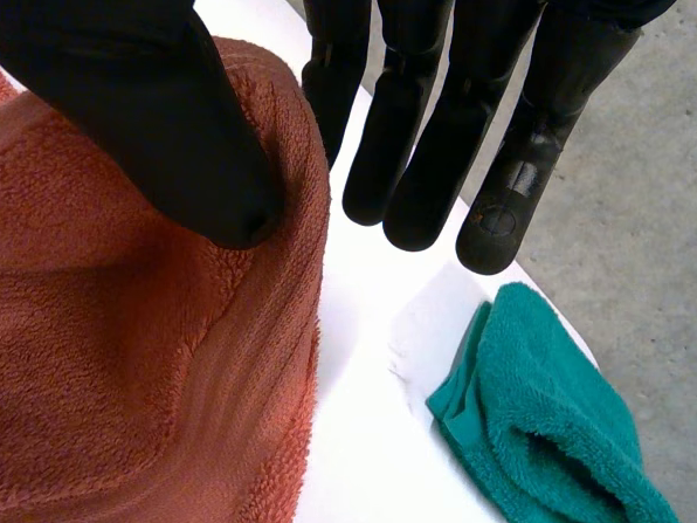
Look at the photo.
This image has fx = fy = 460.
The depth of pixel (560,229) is 23.1 in.
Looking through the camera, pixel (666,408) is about 24.0 in away.
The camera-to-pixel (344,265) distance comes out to 12.5 in.
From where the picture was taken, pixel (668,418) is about 24.1 in away.
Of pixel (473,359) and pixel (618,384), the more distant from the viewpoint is pixel (618,384).
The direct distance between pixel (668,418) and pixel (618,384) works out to 2.9 in.
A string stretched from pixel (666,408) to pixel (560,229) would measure 11.1 in.
